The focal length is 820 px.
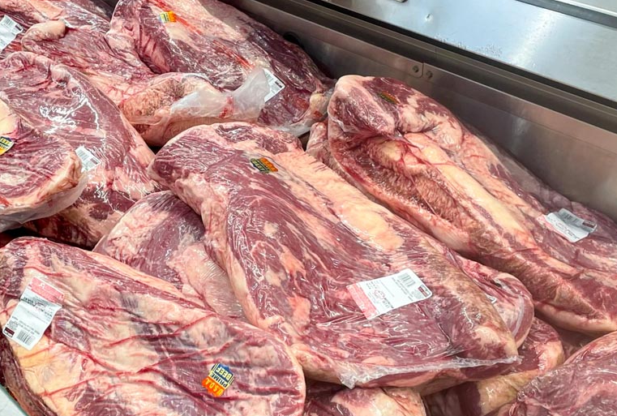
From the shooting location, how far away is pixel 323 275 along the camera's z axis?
176 centimetres

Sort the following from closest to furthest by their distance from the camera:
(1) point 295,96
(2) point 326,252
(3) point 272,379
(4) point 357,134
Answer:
1. (3) point 272,379
2. (2) point 326,252
3. (4) point 357,134
4. (1) point 295,96

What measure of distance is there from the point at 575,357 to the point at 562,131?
2.33ft

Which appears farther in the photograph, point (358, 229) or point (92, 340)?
point (358, 229)

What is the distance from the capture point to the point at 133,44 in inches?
116

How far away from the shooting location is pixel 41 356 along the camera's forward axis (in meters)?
1.56

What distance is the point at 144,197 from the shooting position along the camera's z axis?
217cm

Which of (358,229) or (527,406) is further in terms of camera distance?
(358,229)

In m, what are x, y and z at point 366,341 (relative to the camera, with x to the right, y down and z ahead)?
(0.12, 0.27, 1.64)

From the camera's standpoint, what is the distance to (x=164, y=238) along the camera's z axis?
1955 mm

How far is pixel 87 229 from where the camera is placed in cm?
222

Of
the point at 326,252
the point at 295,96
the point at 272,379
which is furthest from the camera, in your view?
the point at 295,96

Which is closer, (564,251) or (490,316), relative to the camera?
(490,316)

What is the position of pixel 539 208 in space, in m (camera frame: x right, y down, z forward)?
(0.60, 0.00, 2.16)

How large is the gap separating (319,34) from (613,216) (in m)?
1.15

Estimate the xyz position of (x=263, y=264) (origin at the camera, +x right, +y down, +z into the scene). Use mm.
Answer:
(-96, 120, 1722)

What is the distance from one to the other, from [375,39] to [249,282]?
3.91 ft

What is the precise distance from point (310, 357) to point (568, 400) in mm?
497

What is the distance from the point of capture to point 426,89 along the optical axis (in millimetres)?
2484

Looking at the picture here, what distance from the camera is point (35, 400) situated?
1515 millimetres

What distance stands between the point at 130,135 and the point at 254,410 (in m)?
1.22

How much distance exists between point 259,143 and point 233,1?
3.50ft

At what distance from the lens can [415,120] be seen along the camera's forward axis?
223 centimetres
